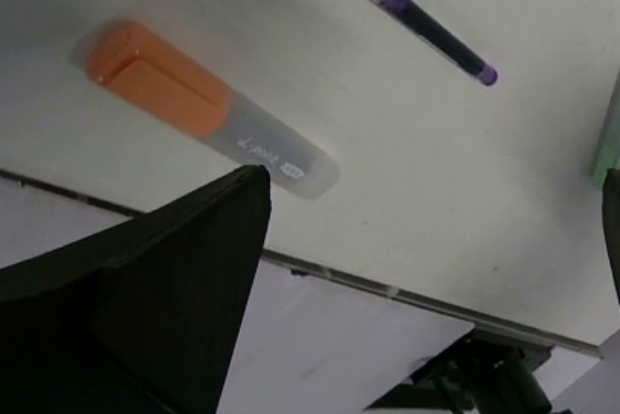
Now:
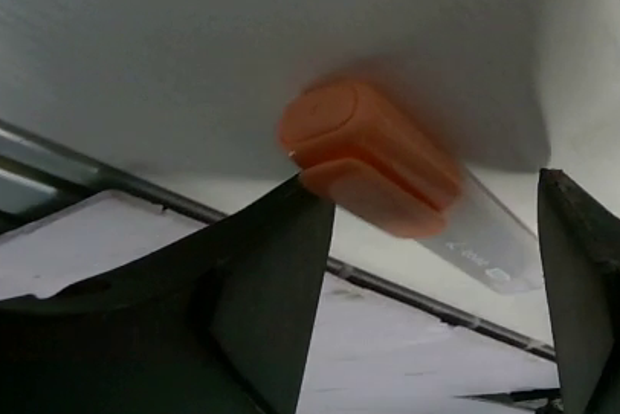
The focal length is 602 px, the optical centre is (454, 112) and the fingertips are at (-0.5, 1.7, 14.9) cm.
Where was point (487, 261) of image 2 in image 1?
[277, 157]
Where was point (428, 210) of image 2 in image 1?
[210, 106]
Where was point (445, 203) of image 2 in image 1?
[220, 101]
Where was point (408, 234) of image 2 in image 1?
[199, 133]
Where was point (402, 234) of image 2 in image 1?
[194, 133]
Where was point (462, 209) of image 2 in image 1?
[236, 107]
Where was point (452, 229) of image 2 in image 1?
[235, 126]
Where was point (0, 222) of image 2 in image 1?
out of view
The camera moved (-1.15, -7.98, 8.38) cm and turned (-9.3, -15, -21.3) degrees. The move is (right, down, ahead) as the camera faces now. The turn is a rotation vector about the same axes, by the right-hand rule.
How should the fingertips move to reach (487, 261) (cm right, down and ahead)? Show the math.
Same point in image 1: (277, 157)
Lens distortion: small
With the camera's turn undone = (277, 157) rotated by (9.3, 15, 21.3) degrees = (449, 24)
Parallax in y = 24 - 261 = -237 px
Pixels from centre = 24 - 112 = -88 px
Depth = (focal length * move down - pixels from centre * move ahead) / parallax = (602 * (-7.98) - (-88) * 8.38) / (-237) = (-4803.96 - (-737.44)) / (-237) = -4066.52 / (-237) = 17.2 cm
Right of the camera = (x - centre x) * depth / focal length = (487 - 454) * 17.2 / 602 = 0.9 cm
Down from the camera = (y - centre y) * depth / focal length = (261 - 112) * 17.2 / 602 = 4.3 cm
Offset = (right, down, depth) - fingertips = (0.9, 4.3, 17.2) - (-0.5, 1.7, 14.9) = (1.4, 2.6, 2.3) cm
If I closed now, would that point be between the fingertips? no
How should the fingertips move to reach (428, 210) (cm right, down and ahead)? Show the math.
Same point in image 1: (210, 106)
Lens distortion: small
With the camera's turn undone = (210, 106) rotated by (9.3, 15, 21.3) degrees = (408, -45)
Parallax in y = -45 - 210 = -255 px
Pixels from centre = -45 - 112 = -157 px
Depth = (focal length * move down - pixels from centre * move ahead) / parallax = (602 * (-7.98) - (-157) * 8.38) / (-255) = (-4803.96 - (-1315.66)) / (-255) = -3488.3 / (-255) = 13.7 cm
Right of the camera = (x - centre x) * depth / focal length = (428 - 454) * 13.7 / 602 = -0.6 cm
Down from the camera = (y - centre y) * depth / focal length = (210 - 112) * 13.7 / 602 = 2.2 cm
Offset = (right, down, depth) - fingertips = (-0.6, 2.2, 13.7) - (-0.5, 1.7, 14.9) = (-0.1, 0.5, -1.2) cm
If I closed now, would that point be between the fingertips? yes
